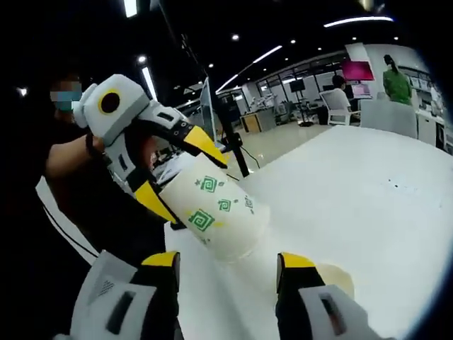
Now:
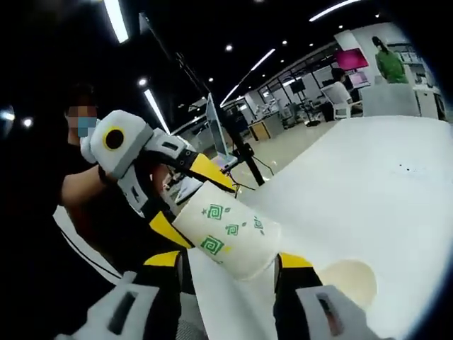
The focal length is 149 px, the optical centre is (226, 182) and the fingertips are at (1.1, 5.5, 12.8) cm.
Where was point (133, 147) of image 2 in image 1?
[127, 114]
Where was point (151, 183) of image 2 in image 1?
[139, 154]
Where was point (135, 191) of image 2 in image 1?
[122, 159]
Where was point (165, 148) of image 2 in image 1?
[160, 118]
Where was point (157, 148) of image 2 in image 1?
[152, 118]
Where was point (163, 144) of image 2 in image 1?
[159, 115]
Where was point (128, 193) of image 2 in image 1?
[115, 160]
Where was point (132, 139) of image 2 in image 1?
[128, 105]
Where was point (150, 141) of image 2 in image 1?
[145, 110]
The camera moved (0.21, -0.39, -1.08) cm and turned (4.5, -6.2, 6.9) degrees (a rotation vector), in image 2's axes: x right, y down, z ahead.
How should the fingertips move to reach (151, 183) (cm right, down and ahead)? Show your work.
Same point in image 1: (139, 154)
Lens distortion: too large to triangulate
Depth by eye ≈ 17.9 cm
Right of the camera ≈ -10.0 cm
Down from the camera ≈ 0.2 cm
From the fingertips = (right, down, depth) - fingertips = (-10.0, 0.2, 17.9) - (1.1, 5.5, 12.8) = (-11.1, -5.3, 5.1) cm
Between the fingers? no
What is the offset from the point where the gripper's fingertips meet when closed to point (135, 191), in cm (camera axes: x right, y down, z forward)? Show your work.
Same point in image 1: (122, 159)
Lens distortion: too large to triangulate
Depth by eye ≈ 14.8 cm
Right of the camera ≈ -10.5 cm
Down from the camera ≈ 1.1 cm
From the fingertips = (right, down, depth) - fingertips = (-10.5, 1.1, 14.8) - (1.1, 5.5, 12.8) = (-11.6, -4.4, 2.0) cm
Between the fingers? no
